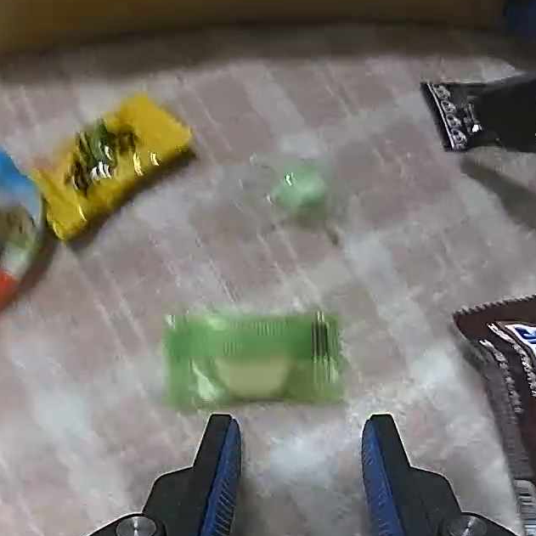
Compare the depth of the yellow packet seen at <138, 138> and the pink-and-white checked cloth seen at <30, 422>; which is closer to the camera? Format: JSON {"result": "pink-and-white checked cloth"}
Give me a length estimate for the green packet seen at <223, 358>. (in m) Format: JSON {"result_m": 0.043}
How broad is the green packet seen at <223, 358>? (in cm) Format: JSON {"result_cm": 2.0}
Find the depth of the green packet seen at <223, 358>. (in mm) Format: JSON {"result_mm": 121}
